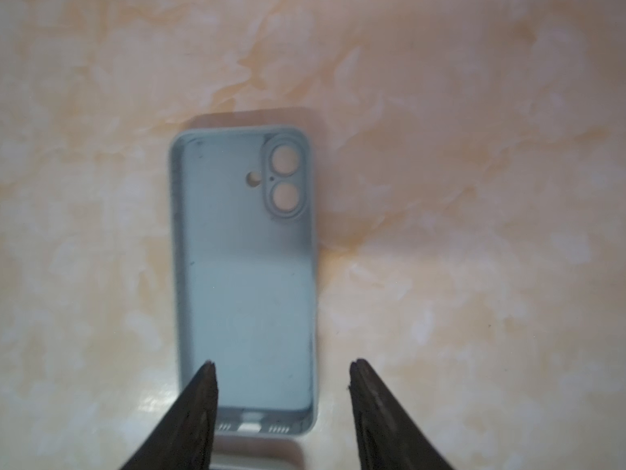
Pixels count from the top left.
What's the 3D distance the spot at pixel (427, 190) to the spot at pixel (126, 326)? 0.174 m
What's the 3D distance the spot at pixel (84, 108) to the spot at pixel (459, 365)? 0.233 m
What's the 3D distance the spot at pixel (439, 380) to the spot at pixel (512, 314)? 0.048 m
Looking at this photo, what's the depth of the spot at pixel (346, 182)? 0.139 m
is the camera less than 0.2 m away from the spot at pixel (126, 326) yes
Depth to the spot at pixel (84, 108), please. 0.129 m
I'm checking: the spot at pixel (439, 380) further than 0.35 m from the camera? no
